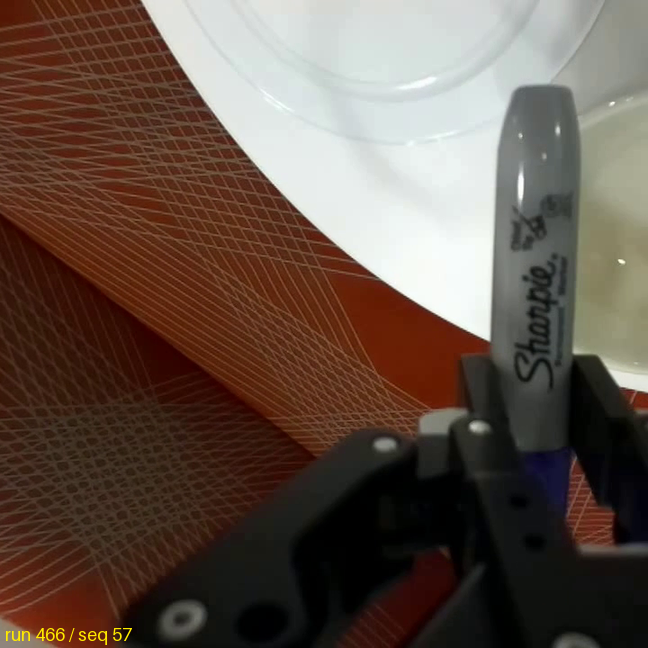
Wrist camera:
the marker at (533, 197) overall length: 87 mm.
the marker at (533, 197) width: 19 mm.
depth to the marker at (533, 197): 151 mm.
